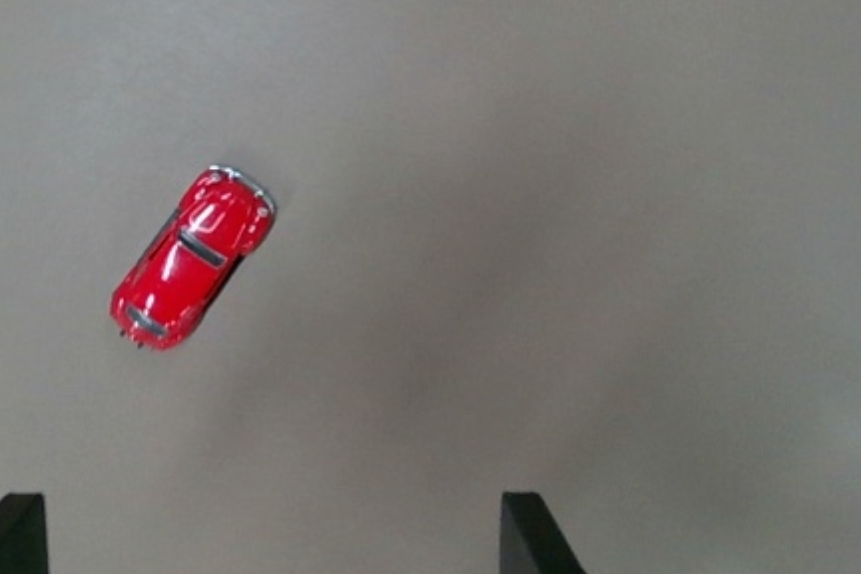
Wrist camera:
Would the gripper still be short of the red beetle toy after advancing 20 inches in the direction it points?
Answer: No
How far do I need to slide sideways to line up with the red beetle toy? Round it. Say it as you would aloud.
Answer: Two inches left
